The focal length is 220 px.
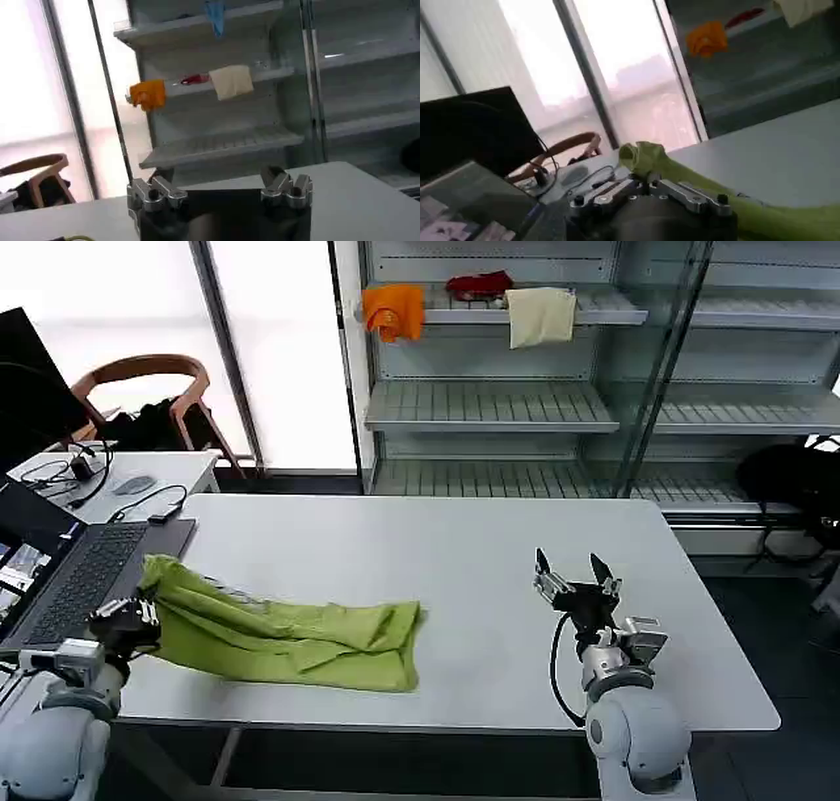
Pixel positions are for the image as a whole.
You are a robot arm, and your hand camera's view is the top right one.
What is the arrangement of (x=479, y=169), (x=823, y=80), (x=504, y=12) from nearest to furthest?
(x=479, y=169) < (x=823, y=80) < (x=504, y=12)

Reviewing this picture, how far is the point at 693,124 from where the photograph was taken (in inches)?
68.54

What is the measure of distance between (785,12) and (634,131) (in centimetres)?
124.1

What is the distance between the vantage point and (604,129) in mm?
1902

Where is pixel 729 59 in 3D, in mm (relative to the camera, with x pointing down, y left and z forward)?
(-415, -646, 1410)

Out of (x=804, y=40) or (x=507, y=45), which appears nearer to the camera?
(x=804, y=40)

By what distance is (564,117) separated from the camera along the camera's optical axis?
1945mm

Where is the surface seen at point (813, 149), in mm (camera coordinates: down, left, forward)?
(49, -343, 401)

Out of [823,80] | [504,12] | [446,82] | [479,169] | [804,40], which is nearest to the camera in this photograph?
[479,169]

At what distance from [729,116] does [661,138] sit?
22.41 inches

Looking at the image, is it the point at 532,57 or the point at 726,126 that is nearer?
the point at 726,126

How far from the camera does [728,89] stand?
1445 mm

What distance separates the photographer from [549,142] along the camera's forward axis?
2.024 metres

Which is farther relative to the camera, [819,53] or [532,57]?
[532,57]

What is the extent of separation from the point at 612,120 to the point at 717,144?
1.337 metres

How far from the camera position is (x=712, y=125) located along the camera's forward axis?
4.895 feet

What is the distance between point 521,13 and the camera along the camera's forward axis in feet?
5.826

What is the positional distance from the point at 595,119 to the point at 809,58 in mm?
1590

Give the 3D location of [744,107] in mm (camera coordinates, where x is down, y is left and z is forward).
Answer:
(-82, -580, 1098)

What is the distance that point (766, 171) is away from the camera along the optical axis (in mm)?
391

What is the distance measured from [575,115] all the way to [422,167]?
1366 millimetres

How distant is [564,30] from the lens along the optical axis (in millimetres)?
1738

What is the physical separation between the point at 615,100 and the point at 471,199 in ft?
4.656
